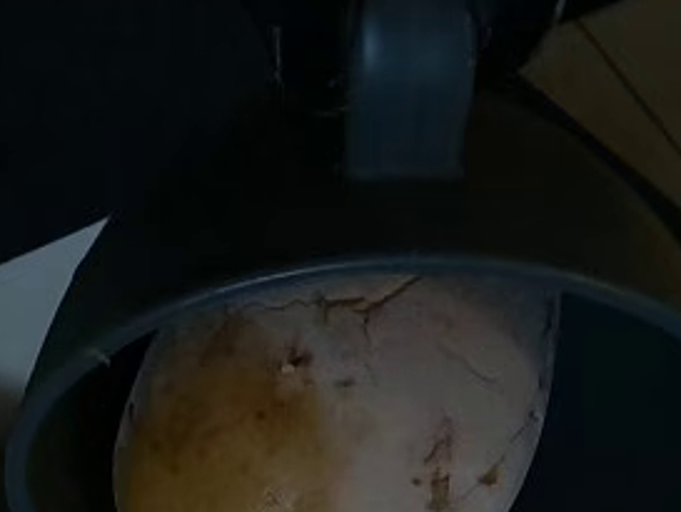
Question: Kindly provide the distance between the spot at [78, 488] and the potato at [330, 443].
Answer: 40 millimetres

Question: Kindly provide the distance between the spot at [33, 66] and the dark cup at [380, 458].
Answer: 597 millimetres

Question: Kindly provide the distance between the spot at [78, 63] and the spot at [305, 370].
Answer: 591 millimetres

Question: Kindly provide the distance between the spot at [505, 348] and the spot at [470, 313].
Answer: 8 millimetres

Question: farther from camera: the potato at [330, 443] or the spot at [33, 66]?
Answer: the spot at [33, 66]

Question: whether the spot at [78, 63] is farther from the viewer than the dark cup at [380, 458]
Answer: yes

